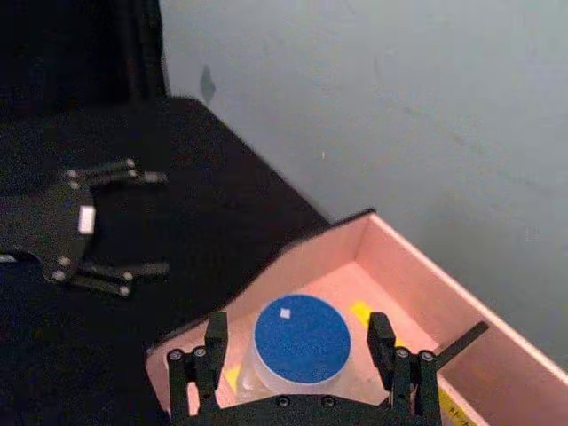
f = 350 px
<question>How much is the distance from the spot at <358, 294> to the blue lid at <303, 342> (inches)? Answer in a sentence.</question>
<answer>Between the spot at <358, 294> and the blue lid at <303, 342>, the distance is 4.2 inches.</answer>
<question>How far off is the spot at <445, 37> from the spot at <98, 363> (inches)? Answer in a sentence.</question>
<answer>As the crow flies, the spot at <98, 363> to the spot at <445, 37> is 15.5 inches.</answer>
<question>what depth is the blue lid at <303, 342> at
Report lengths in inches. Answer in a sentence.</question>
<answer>From where the picture was taken, the blue lid at <303, 342> is about 7.3 inches away.</answer>
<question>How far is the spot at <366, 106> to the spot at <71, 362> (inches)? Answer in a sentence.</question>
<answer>Between the spot at <366, 106> and the spot at <71, 362>, the distance is 14.4 inches.</answer>
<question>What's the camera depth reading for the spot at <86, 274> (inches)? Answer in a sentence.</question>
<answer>In camera coordinates, the spot at <86, 274> has a depth of 9.2 inches.</answer>
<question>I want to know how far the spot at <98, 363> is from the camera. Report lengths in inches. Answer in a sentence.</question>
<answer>In this image, the depth of the spot at <98, 363> is roughly 11.9 inches.</answer>
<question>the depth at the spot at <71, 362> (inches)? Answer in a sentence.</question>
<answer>Seen from the camera, the spot at <71, 362> lies at a depth of 11.8 inches.</answer>
